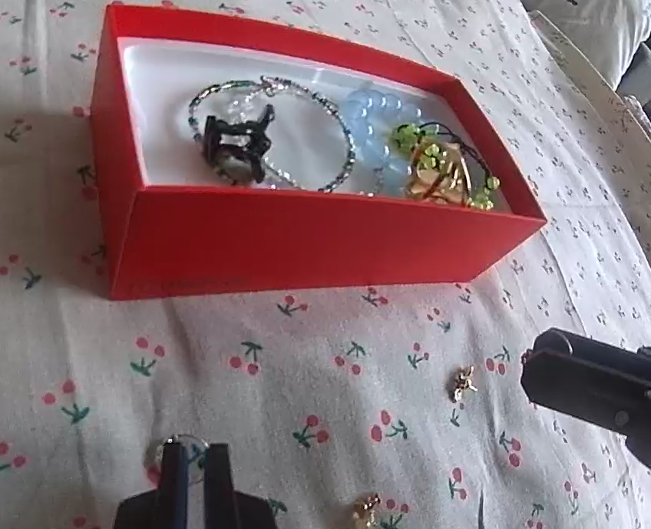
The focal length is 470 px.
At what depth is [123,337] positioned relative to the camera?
0.133 meters

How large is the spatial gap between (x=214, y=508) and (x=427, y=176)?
0.476 feet

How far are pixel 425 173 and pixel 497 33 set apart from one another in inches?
16.50

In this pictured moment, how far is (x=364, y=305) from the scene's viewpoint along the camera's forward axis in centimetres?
19.1

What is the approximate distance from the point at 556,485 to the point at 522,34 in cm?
53.6

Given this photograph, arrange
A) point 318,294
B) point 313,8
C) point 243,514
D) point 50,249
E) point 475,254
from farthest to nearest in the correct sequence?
point 313,8 → point 475,254 → point 318,294 → point 50,249 → point 243,514

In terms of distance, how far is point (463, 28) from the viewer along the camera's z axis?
449 mm

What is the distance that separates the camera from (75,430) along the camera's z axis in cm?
10.9

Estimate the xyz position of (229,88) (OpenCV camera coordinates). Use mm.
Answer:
(-32, -66, 166)

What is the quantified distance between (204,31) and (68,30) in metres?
0.081

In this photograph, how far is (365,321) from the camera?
0.185 meters

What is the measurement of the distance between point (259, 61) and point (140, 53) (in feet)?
0.157

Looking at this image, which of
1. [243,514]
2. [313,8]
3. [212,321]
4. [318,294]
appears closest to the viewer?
[243,514]

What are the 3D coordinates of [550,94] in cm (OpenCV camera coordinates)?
(28.2, -20.9, 50.3)

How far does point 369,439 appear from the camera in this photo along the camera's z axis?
160 mm

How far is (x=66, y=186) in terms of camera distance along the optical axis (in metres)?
0.147

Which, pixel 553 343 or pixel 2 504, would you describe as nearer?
pixel 2 504

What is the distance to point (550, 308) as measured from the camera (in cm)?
26.9

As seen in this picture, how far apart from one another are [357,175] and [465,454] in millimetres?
118

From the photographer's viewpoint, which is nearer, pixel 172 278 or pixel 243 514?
pixel 243 514

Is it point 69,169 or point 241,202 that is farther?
point 69,169

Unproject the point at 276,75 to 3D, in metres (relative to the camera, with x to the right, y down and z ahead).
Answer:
(-0.016, -0.077, 0.183)

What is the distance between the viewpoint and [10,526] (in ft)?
0.284
